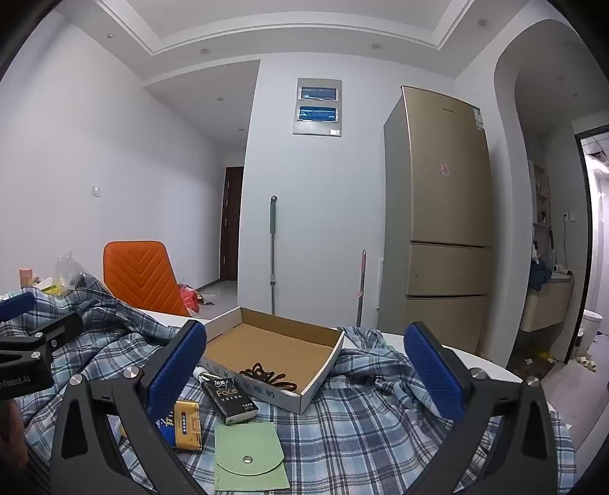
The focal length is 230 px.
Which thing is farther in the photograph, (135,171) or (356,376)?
(135,171)

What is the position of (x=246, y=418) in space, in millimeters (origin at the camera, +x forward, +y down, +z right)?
(223, 196, -68)

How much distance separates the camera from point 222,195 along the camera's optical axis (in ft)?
13.677

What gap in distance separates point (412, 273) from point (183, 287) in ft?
7.775

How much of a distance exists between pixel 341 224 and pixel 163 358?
145.5 centimetres

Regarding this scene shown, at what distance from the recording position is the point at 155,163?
82.56 inches

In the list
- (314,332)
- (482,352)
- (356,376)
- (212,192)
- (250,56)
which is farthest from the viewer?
(212,192)

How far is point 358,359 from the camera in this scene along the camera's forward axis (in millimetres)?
339

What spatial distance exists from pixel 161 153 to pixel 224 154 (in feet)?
6.708

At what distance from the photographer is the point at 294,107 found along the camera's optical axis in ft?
4.700

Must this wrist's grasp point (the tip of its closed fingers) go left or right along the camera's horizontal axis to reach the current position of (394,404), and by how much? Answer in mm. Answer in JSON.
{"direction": "right", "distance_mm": 118}

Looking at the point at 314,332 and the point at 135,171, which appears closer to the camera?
the point at 314,332

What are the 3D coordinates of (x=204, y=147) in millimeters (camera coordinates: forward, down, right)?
(3217, -1717, -1577)

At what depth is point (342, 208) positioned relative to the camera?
147.0 centimetres

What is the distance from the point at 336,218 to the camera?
4.844 ft

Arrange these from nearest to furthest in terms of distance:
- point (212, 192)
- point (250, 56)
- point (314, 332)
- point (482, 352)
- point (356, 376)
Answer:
1. point (356, 376)
2. point (314, 332)
3. point (482, 352)
4. point (250, 56)
5. point (212, 192)

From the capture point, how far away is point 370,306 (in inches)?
59.04

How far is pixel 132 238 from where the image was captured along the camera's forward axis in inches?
73.95

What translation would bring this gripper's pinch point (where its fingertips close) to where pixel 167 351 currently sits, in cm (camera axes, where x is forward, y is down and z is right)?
(-5.2, 0.2, -5.6)

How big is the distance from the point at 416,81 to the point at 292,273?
6.043 ft

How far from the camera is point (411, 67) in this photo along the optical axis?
4.406ft

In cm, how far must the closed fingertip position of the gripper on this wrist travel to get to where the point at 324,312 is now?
143.6

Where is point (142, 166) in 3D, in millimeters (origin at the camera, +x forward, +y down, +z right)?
(1881, -916, -1676)

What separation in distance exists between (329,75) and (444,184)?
123.1 cm

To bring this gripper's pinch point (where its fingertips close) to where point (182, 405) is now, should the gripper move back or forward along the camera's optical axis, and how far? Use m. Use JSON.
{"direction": "forward", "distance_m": 0.054}

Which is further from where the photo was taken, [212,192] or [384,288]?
[212,192]

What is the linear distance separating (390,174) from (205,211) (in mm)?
3107
